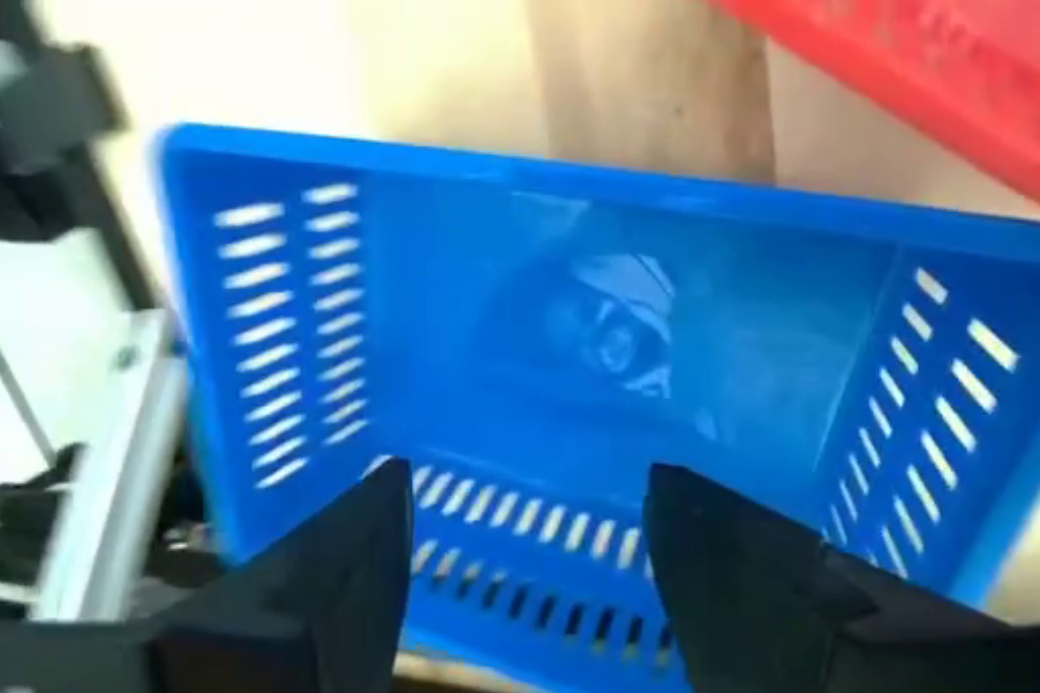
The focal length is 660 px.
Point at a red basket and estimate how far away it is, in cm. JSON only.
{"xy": [1000, 82], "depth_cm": 7.8}
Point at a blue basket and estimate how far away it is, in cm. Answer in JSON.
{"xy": [535, 324], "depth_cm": 17.1}
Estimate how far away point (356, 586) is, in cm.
6.9
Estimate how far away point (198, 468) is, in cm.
24.7
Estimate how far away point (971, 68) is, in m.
0.08
